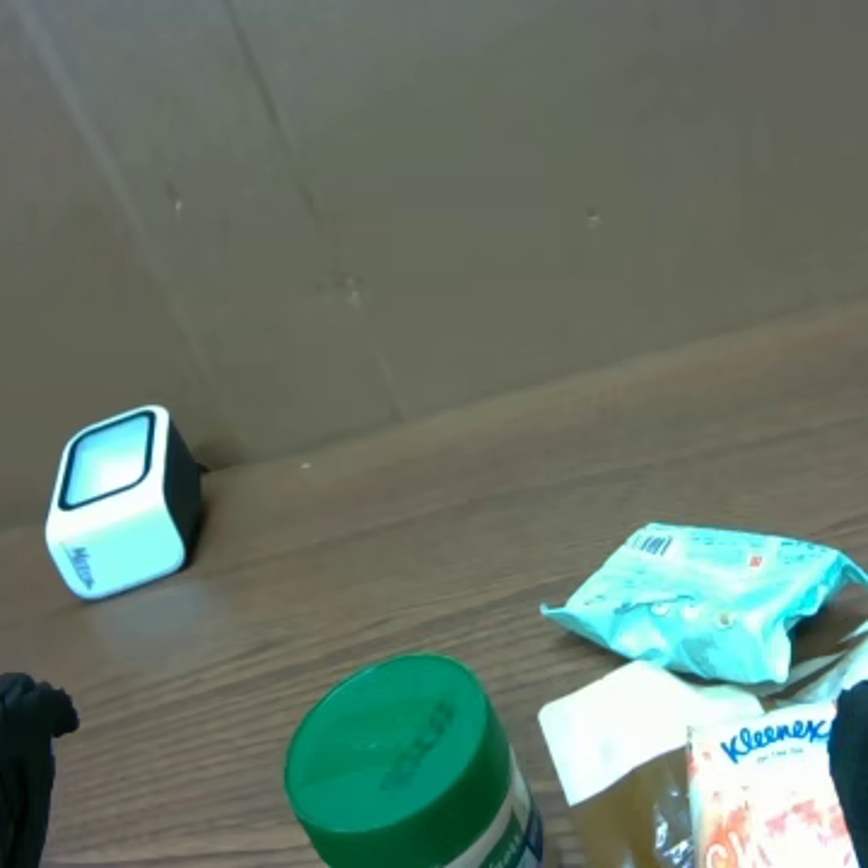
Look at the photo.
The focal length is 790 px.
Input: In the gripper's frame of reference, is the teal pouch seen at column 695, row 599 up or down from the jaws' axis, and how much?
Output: 0.123 m down
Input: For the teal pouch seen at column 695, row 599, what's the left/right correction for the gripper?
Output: 0.094 m right
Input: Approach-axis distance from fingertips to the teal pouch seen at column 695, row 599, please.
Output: 0.189 m
